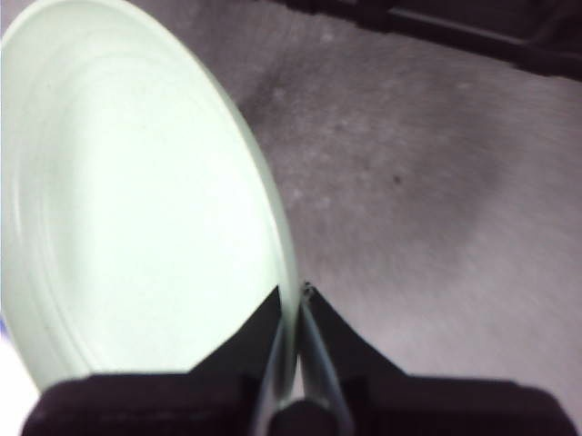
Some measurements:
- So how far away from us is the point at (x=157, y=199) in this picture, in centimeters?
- 18.4cm
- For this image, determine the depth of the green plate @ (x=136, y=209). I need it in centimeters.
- 19.4cm
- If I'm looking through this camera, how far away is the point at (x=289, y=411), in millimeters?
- 74mm
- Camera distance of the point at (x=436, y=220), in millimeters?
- 286mm
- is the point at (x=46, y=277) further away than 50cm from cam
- no
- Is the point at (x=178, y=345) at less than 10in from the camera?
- yes
